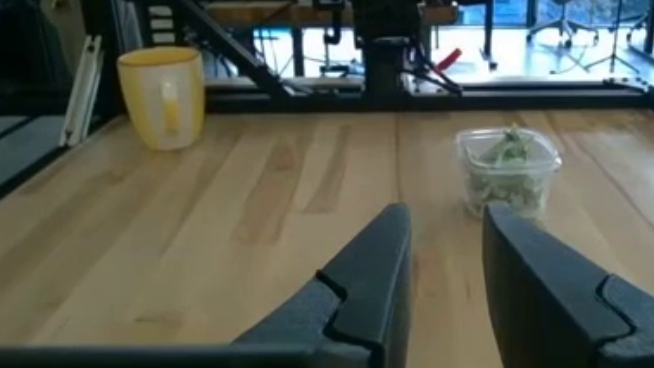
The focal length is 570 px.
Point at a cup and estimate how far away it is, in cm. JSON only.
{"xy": [161, 69], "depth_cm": 58.3}
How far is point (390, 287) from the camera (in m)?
0.072
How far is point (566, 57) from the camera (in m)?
3.809
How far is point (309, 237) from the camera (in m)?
0.459
